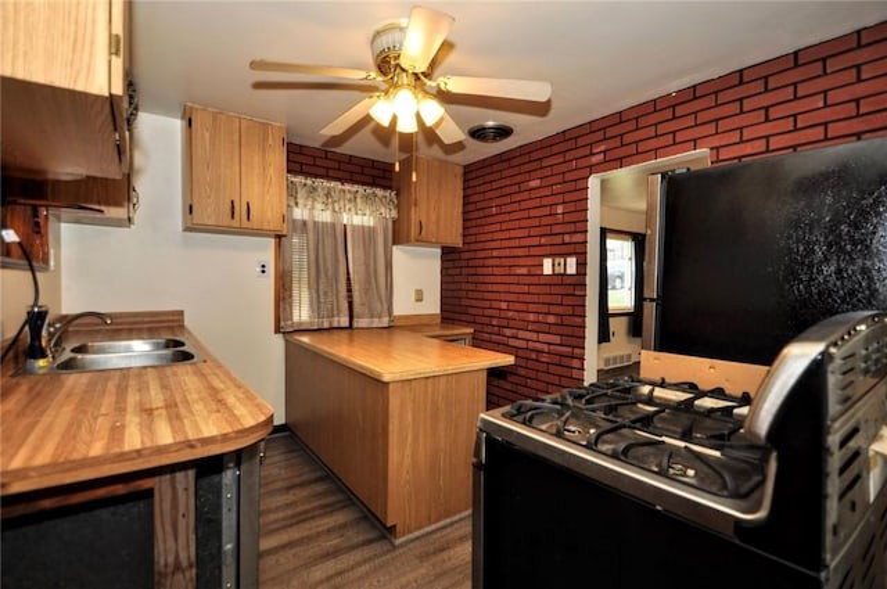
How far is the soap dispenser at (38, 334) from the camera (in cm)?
148.5
